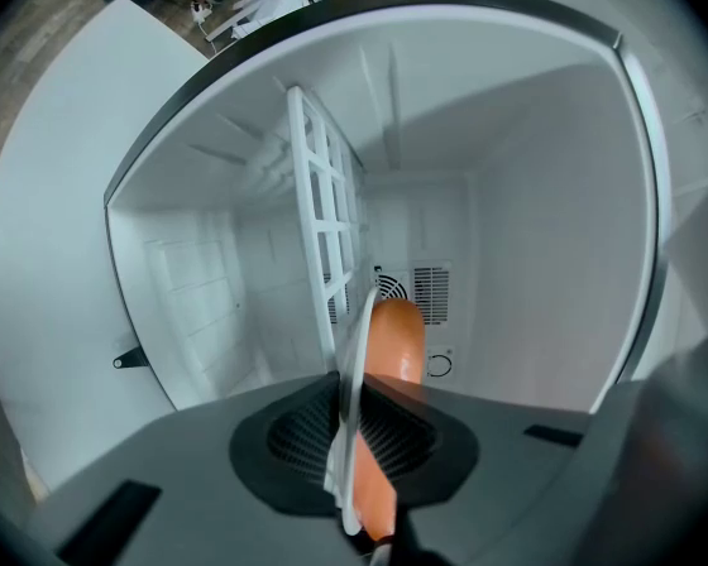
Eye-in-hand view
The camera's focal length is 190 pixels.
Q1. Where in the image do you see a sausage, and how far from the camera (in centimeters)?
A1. column 396, row 341, 13cm

